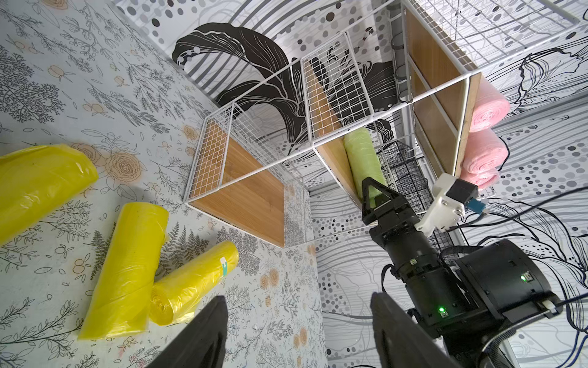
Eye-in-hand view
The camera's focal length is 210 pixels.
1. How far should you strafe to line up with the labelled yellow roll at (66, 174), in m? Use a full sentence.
The lateral move that lines the hand up with the labelled yellow roll at (66, 174) is 0.216 metres to the left.
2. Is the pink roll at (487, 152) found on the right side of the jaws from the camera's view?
yes
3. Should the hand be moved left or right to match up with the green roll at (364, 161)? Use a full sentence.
From the hand's current position, the green roll at (364, 161) is to the right.
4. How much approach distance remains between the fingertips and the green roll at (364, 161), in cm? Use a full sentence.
Depth-wise, along the approach, the green roll at (364, 161) lies in front of the fingers by 30.7 centimetres.
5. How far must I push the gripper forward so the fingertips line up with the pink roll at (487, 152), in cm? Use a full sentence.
The remaining forward travel before the fingers are even with the pink roll at (487, 152) is 20.9 centimetres.
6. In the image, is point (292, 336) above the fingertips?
No.
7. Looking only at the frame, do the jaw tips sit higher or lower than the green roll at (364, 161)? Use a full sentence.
The jaw tips are lower in the frame.
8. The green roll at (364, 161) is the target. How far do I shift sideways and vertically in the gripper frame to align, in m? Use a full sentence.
To line the gripper up with the green roll at (364, 161) in its own frame, it should move 0.127 metres to the right and 0.053 metres down.
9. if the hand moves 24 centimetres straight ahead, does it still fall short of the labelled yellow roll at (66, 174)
no
